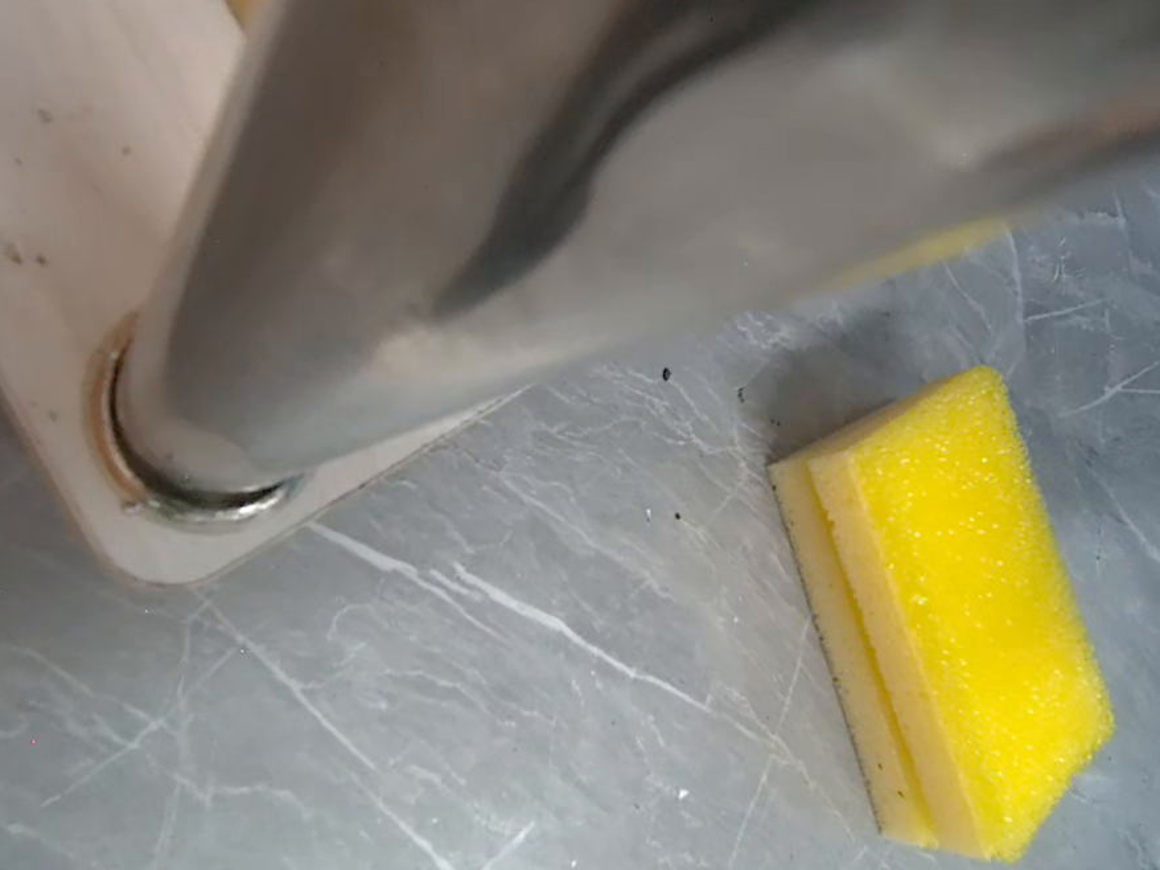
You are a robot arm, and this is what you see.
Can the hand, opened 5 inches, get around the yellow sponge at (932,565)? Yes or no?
yes
